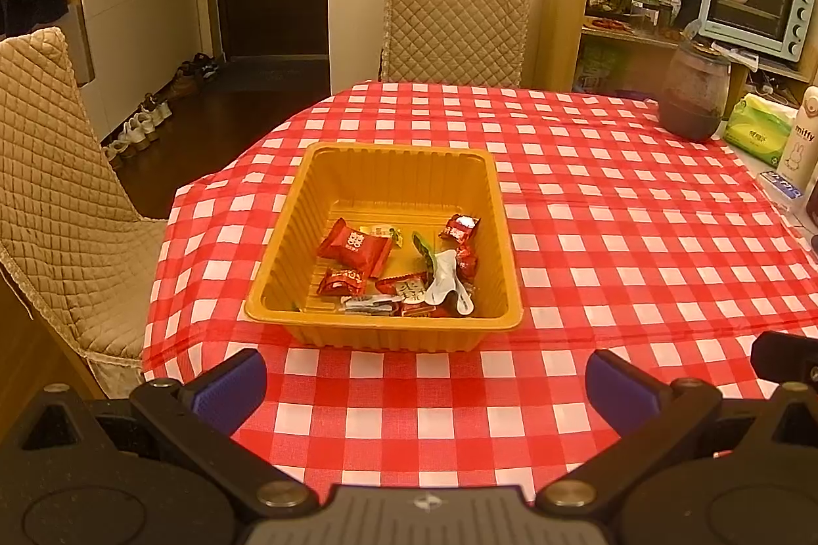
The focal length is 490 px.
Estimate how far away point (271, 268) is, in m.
0.40
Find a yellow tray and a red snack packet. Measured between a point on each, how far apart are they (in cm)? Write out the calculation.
Yellow tray: at (405, 187), depth ≈ 57.5 cm
Red snack packet: at (349, 247), depth ≈ 48.0 cm
Difference across the image ≈ 8.4 cm
Depth difference = 57.5 - 48.0 = 9.5 cm
Distance = √(difference across the image² + depth difference²) = √(8.4² + 9.5²) = 12.7 cm
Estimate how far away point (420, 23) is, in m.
1.35
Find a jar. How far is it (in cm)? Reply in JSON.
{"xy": [693, 96], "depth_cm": 74.3}
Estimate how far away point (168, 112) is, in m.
2.41
